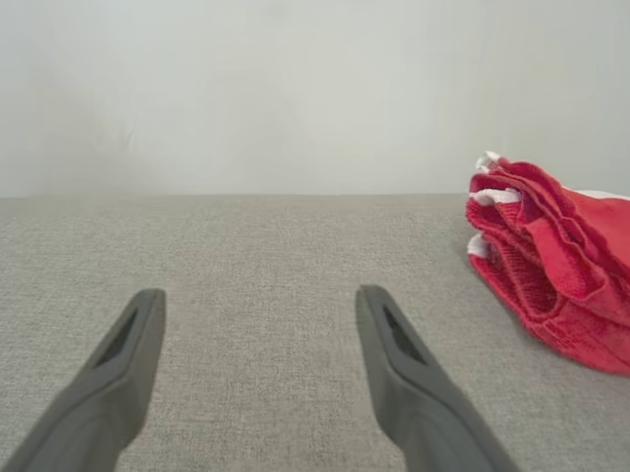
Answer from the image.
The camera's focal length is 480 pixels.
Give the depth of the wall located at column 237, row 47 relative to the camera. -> Around 0.514 metres.
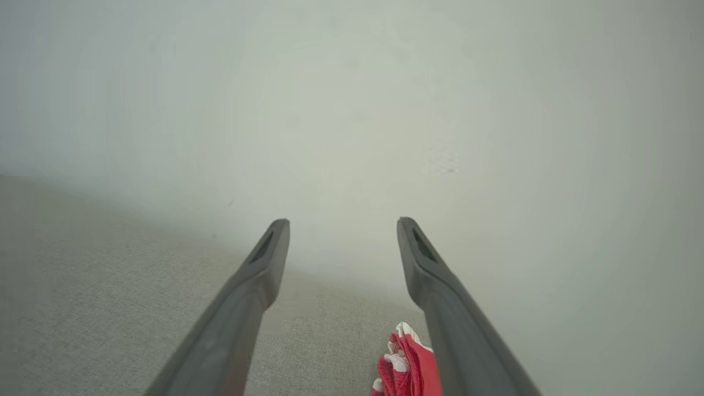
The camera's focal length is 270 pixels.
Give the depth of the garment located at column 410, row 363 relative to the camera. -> Around 0.246 metres.
